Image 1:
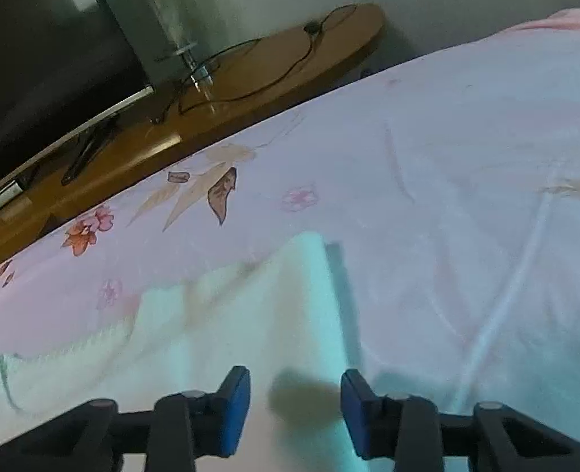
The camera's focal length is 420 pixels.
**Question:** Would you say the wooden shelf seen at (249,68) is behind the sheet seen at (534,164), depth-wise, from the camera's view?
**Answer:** yes

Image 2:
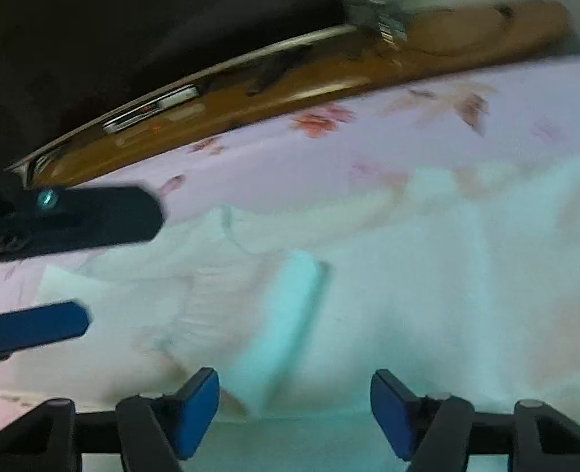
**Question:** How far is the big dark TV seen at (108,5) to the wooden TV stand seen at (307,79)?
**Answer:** It comes to 50.2 centimeters.

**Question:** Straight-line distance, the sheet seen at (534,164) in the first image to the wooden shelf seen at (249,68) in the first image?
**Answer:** They're about 69.3 centimeters apart.

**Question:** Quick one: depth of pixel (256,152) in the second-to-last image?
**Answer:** It's about 36.0 centimeters away.

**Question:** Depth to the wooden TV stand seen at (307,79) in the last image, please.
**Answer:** The camera is 78.8 centimeters from the wooden TV stand seen at (307,79) in the last image.

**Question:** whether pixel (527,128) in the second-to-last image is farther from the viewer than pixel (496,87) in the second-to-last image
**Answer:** no

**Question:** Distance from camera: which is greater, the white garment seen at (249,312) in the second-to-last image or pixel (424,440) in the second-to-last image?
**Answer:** The white garment seen at (249,312) in the second-to-last image.

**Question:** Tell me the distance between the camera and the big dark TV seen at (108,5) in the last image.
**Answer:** Close to 80.2 centimeters.

